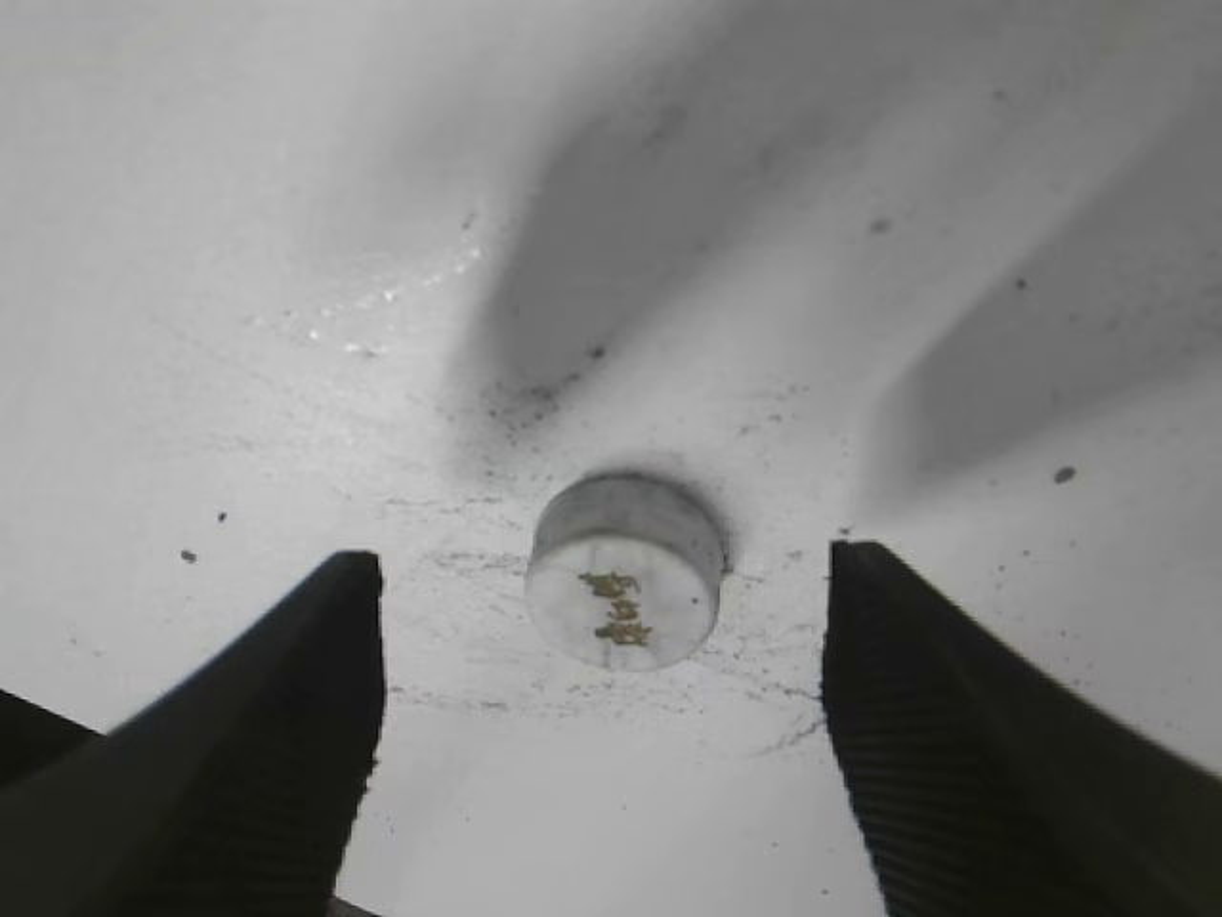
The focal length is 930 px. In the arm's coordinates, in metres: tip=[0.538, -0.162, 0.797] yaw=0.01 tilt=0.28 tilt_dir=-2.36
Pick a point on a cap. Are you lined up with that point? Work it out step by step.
Cap: pixel (629, 570)
Spot straight below the gripper: (622, 556)
Offset right in the image ~ 0.001 m
Offset up in the image ~ -0.002 m
Image right, in the arm's axes = (cos(yaw), sin(yaw)) = (cos(0.01), sin(0.01)) = (1.000, 0.010)
Image up, in the arm's axes = (-sin(yaw), cos(yaw)) = (-0.010, 1.000)
Move = offset right * image right + offset up * image up = 0.001 * (1.000, 0.010) + (-0.002) * (-0.010, 1.000) = (0.001, -0.002) m
Goal = tip + move = (0.538, -0.162) + (0.001, -0.002) = (0.539, -0.164) m
Length of the move = sqrt(0.001**2 + (-0.002)**2) = 0.002 m
Lined up (within 0.02 m)? 0.002 < 0.02, so yes
